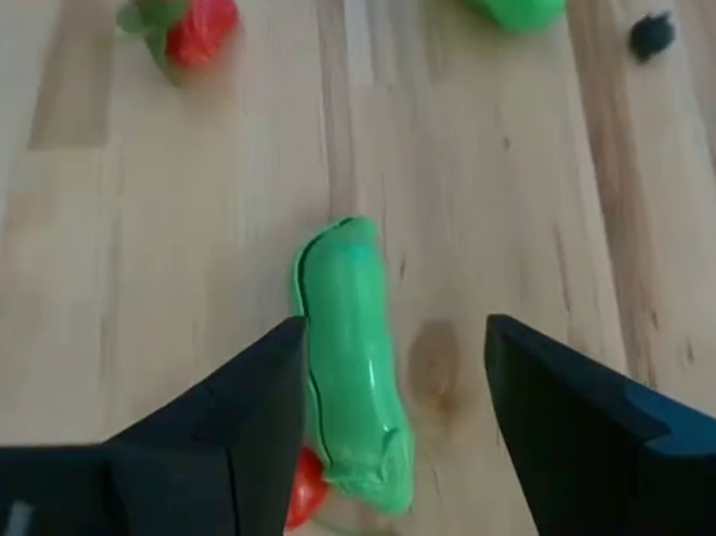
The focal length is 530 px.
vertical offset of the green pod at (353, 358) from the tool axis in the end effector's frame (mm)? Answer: 27 millimetres down
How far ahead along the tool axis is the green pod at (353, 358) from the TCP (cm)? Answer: ~3.5 centimetres
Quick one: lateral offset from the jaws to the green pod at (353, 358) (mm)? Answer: 11 millimetres to the left
